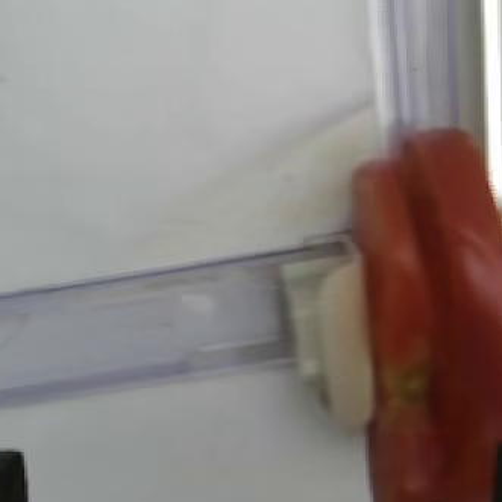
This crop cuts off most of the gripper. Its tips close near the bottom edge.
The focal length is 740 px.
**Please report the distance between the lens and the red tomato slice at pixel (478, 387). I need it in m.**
0.162m

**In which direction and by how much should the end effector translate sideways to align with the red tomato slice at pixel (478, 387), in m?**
right by 0.048m

